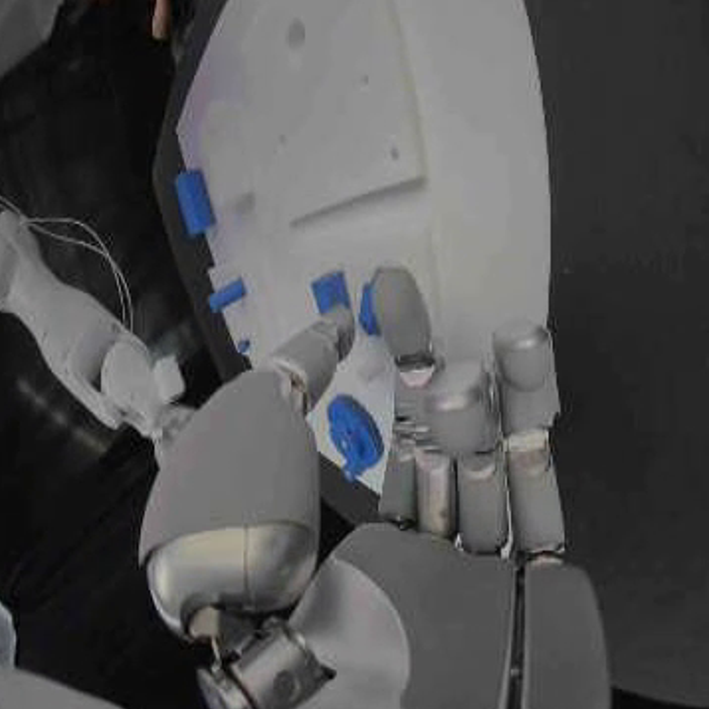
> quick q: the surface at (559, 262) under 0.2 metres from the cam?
yes
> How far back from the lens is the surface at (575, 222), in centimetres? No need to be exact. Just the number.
7
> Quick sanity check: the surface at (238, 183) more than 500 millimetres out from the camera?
no
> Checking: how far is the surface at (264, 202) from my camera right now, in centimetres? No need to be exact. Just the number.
20
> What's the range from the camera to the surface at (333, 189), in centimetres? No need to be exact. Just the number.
13
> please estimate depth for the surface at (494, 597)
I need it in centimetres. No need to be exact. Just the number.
6
